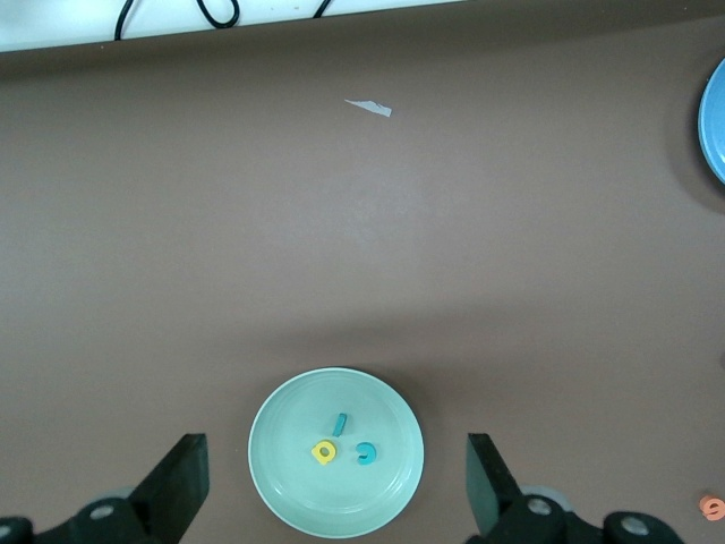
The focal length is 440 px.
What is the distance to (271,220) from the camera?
1.665 ft

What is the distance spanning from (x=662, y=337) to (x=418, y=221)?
1.025 feet

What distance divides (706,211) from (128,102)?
676 mm

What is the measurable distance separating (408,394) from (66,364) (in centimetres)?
40.9

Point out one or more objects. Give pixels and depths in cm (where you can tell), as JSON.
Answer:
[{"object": "blue plate", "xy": [716, 119]}, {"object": "orange letter", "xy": [713, 506]}, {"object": "green plate", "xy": [273, 455], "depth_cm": 51.0}]

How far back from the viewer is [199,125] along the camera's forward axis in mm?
504

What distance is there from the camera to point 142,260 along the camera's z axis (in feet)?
1.683

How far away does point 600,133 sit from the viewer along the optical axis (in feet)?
1.625

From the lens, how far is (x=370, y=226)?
506mm

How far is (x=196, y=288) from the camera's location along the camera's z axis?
513 millimetres

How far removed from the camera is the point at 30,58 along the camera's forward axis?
50.5cm

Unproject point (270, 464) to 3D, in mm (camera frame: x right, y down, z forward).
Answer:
(-111, 217, 508)

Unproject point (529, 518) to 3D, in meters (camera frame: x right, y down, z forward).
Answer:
(0.038, 0.055, 0.100)

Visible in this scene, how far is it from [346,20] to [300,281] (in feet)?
0.989

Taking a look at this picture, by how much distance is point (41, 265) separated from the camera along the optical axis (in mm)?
516
